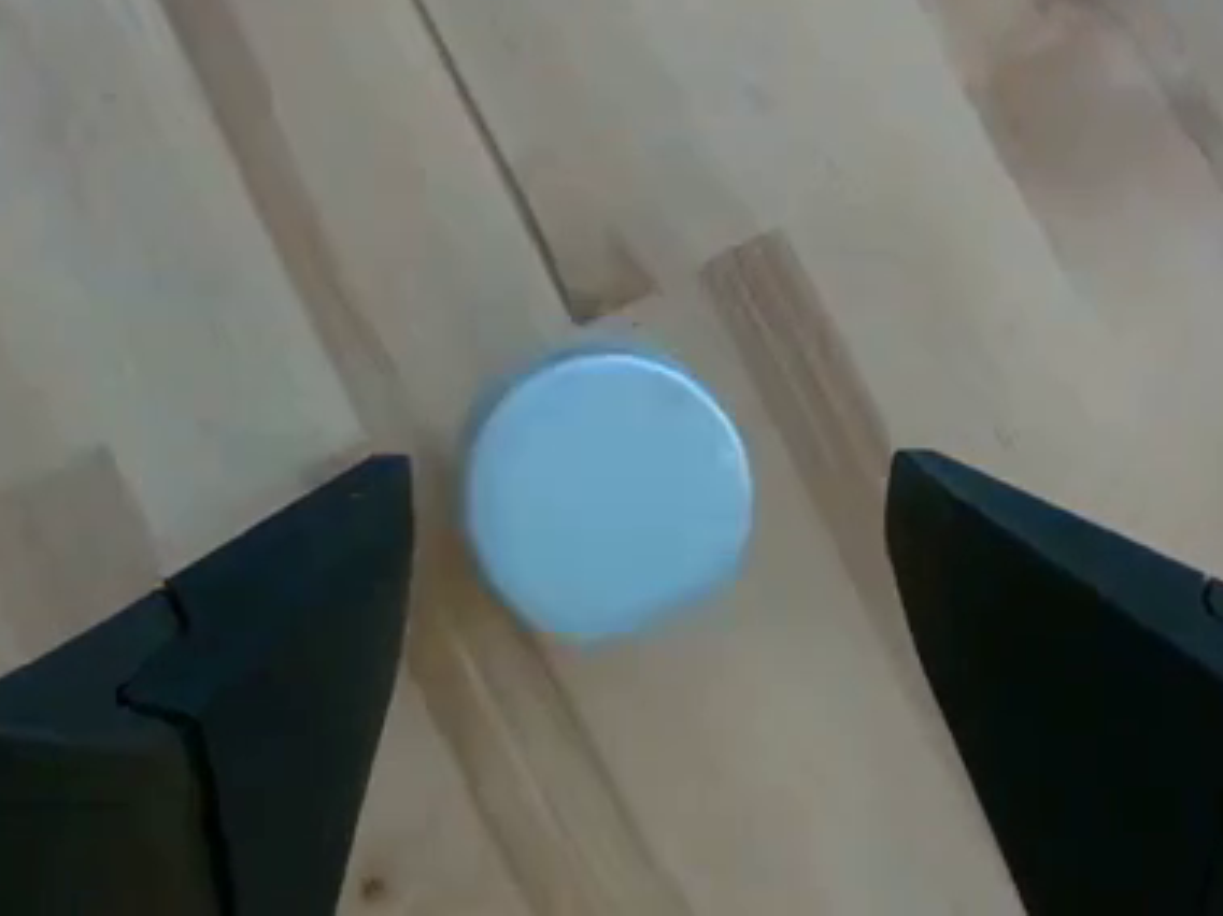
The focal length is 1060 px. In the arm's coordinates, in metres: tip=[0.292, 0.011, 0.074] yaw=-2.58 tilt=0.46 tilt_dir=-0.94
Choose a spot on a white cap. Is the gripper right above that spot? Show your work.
White cap: at (608, 491)
Going straight down, the gripper lands at: (677, 506)
Error right in the image ≈ -0.008 m
Error up in the image ≈ 0.003 m
Image right, in the arm's axes = (cos(yaw), sin(yaw)) = (cos(-2.58), sin(-2.58)) = (-0.846, -0.533)
Image up, in the arm's axes = (-sin(yaw), cos(yaw)) = (0.533, -0.846)
Move = error right · image right + error up · image up = -0.008 · (-0.846, -0.533) + 0.003 · (0.533, -0.846) = (0.008, 0.002) m
Target = tip + move = (0.292, 0.011) + (0.008, 0.002) = (0.300, 0.013) m
Length of the move = √(0.008² + 0.002²) = 0.008 m
Lined up (within 0.02 m)? 0.008 < 0.02, so yes
